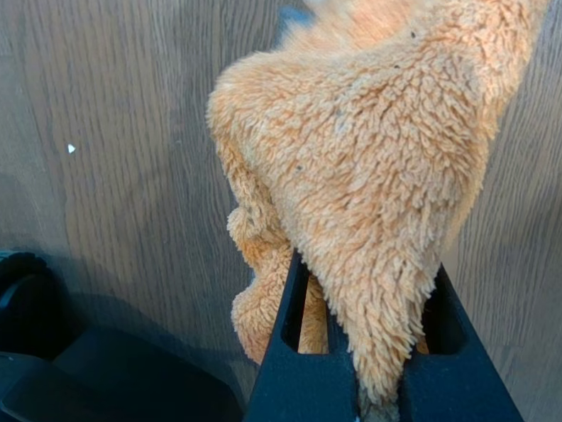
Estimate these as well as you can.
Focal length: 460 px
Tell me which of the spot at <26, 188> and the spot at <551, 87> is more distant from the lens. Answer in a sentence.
Of the spot at <26, 188> and the spot at <551, 87>, the more distant from the viewpoint is the spot at <26, 188>.
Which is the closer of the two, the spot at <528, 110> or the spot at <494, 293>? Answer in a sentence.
Between the spot at <528, 110> and the spot at <494, 293>, the one more in the foreground is the spot at <528, 110>.
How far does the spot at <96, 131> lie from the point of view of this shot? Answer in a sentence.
Along the camera's viewing axis, the spot at <96, 131> is 17.5 in out.
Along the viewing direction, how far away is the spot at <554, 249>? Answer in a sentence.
The camera sees the spot at <554, 249> at a depth of 17.3 in.
